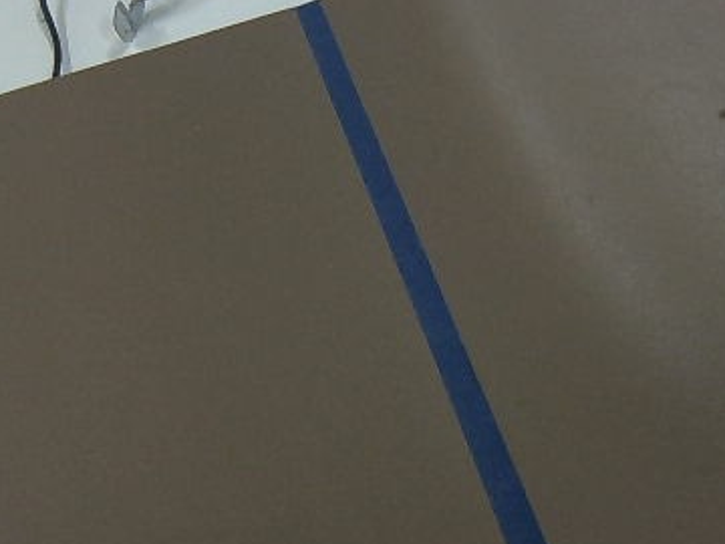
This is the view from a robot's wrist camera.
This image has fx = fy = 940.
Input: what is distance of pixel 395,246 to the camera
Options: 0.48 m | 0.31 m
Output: 0.31 m
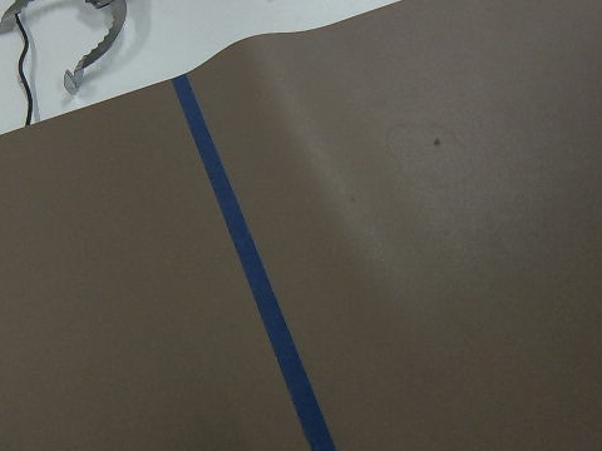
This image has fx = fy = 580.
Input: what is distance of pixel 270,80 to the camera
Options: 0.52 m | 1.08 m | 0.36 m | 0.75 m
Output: 0.36 m
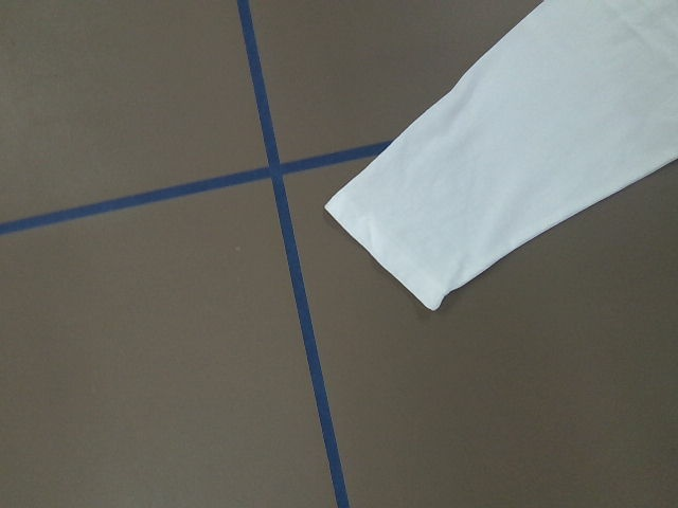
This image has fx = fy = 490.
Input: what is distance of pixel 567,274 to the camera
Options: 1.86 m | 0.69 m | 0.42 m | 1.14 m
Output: 0.42 m
